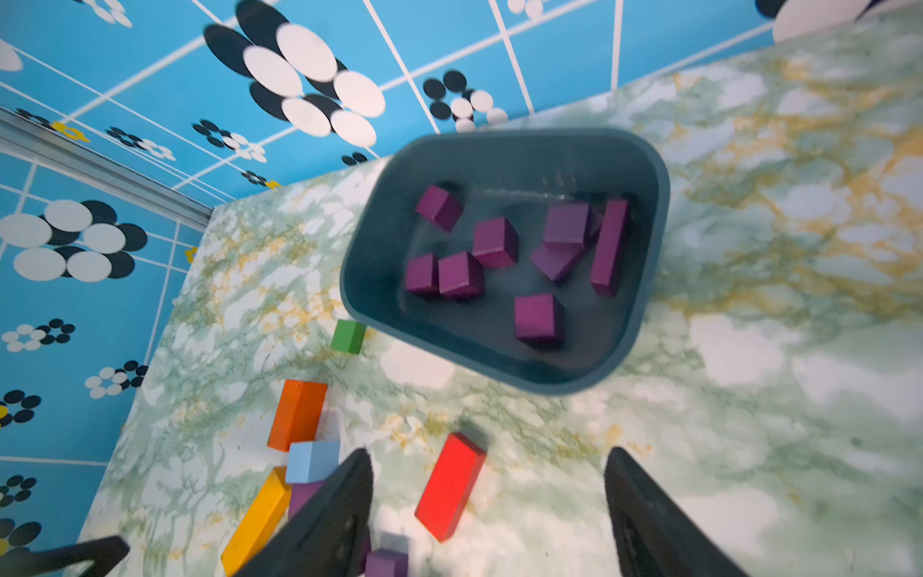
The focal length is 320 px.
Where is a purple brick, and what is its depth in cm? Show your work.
Location: (459, 269)
Edges: (439, 277), (482, 273)
Size in pixels = sqrt((482 - 439)^2 + (277 - 273)^2) = 43 px
Actual size: about 3.7 cm
Depth = focal length * actual size / size in pixels = 320 * 3.7 / 43 = 27.5 cm
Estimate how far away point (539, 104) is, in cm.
34.3
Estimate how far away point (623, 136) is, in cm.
20.1
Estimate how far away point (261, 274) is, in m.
0.461
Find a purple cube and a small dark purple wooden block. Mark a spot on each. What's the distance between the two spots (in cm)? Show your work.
Purple cube: pixel (495, 249), depth: about 25.9 cm
Small dark purple wooden block: pixel (421, 281), depth: about 28.3 cm
Offset in the image plane: about 6.8 cm
Depth offset = 28.3 - 25.9 = 2.4 cm
Total distance = sqrt(offset in the image plane^2 + depth offset^2) = sqrt(6.8^2 + 2.4^2) = 7.2 cm
